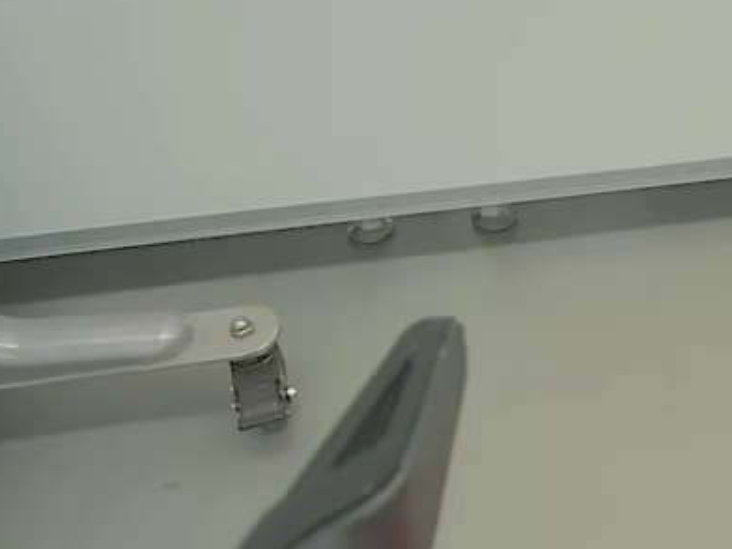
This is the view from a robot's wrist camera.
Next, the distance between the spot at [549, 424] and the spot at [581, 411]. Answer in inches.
1.1 inches.
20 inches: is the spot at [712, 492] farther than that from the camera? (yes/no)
Yes.
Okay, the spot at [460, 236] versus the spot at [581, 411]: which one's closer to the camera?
The spot at [581, 411].
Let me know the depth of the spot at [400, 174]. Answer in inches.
30.5 inches.
